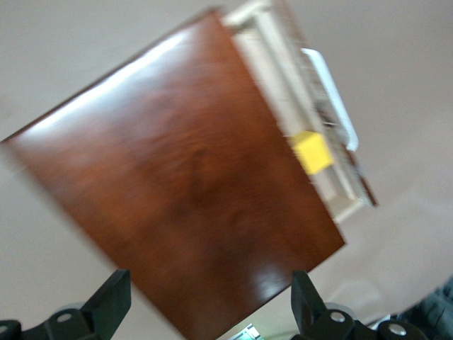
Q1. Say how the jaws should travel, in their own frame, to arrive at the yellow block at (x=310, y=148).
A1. 4.9 in right, 3.0 in up and 9.0 in forward

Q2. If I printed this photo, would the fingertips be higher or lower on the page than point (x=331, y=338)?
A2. higher

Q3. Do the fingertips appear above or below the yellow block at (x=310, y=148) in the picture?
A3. below

